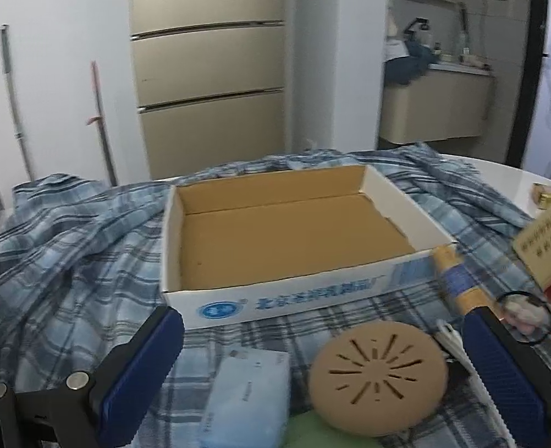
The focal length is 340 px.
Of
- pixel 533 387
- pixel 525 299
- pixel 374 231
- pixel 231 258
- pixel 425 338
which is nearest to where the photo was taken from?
pixel 533 387

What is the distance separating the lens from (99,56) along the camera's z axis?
1.27 m

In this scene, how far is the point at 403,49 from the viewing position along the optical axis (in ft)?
4.23

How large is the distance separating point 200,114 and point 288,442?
3.595ft

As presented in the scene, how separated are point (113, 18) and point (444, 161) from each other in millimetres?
1505

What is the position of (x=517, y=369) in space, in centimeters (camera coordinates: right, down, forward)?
(5.9, 3.8, 6.3)

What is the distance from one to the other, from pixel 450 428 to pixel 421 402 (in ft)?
0.15

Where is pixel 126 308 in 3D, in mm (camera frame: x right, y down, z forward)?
(-127, 71, 261)

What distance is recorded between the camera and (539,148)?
152.9 cm

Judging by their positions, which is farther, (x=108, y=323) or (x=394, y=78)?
(x=394, y=78)

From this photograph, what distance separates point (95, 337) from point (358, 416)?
19.9 centimetres

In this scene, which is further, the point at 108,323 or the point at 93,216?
the point at 93,216

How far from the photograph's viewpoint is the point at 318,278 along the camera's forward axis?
239 millimetres

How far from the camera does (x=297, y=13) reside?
1.44 meters

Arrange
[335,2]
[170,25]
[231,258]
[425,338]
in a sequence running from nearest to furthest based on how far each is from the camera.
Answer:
1. [425,338]
2. [231,258]
3. [170,25]
4. [335,2]

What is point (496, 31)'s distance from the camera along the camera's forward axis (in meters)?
1.51

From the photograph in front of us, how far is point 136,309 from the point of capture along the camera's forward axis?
263 millimetres

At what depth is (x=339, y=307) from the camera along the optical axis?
10.47 inches

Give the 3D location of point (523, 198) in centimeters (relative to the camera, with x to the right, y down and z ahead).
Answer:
(37.2, -3.6, 41.1)

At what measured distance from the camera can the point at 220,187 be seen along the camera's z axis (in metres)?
0.38

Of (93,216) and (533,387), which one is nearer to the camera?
(533,387)

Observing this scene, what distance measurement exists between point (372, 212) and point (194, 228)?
0.20m

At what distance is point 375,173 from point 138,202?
0.30 metres
